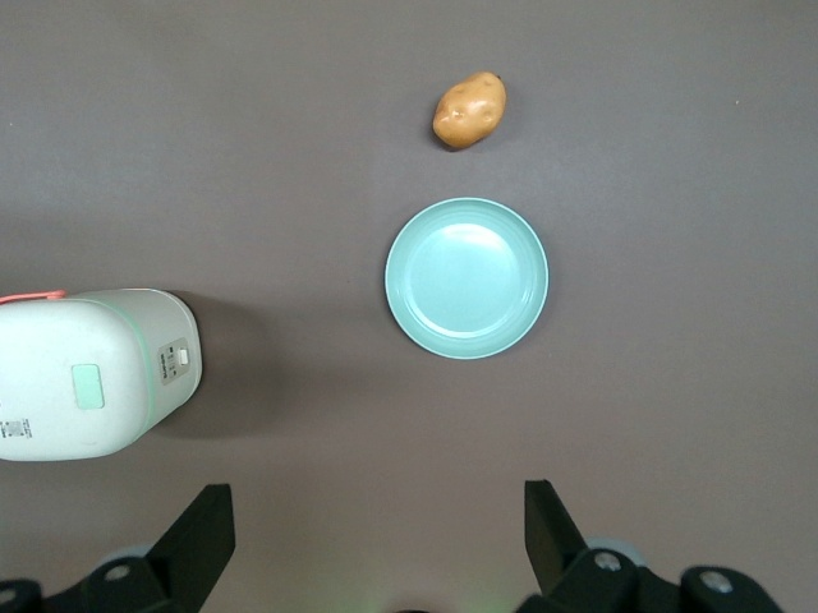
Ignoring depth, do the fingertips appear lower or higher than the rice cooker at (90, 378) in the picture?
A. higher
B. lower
B
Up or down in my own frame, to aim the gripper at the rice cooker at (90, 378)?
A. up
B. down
B
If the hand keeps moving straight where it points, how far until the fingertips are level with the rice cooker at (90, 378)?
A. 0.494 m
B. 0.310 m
B
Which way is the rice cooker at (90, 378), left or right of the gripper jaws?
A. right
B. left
B
